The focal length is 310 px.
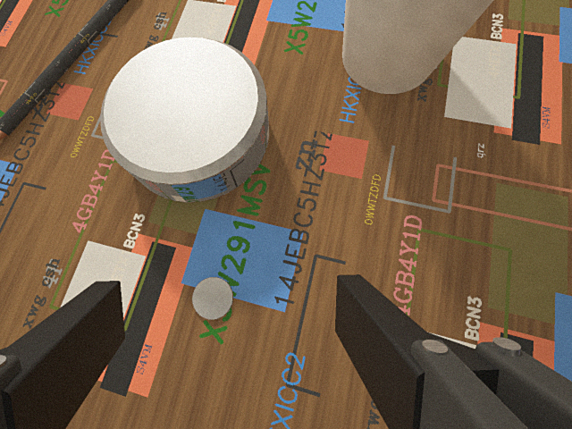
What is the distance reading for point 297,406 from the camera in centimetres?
14.4

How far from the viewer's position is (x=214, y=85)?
151mm

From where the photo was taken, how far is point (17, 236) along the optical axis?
16.5 cm

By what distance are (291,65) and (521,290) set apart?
17.3 centimetres

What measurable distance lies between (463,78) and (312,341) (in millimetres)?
174

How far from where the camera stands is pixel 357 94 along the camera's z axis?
0.626 ft

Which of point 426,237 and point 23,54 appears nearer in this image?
point 426,237

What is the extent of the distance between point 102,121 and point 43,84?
3.18 inches

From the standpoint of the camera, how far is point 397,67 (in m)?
0.17

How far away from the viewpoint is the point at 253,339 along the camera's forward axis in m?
0.15

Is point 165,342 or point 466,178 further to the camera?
point 466,178

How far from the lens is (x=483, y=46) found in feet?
0.66

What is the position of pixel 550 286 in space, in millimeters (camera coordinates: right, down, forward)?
(125, 34, 160)

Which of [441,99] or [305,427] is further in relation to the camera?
[441,99]

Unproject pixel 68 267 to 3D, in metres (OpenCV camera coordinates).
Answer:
(-0.119, 0.029, 0.160)

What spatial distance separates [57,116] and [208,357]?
174 millimetres

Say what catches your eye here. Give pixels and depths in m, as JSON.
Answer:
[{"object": "coin", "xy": [213, 298], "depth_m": 0.155}, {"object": "can", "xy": [188, 119], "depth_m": 0.146}, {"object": "pen", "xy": [54, 71], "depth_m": 0.188}]

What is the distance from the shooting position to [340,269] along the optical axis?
16.2 centimetres
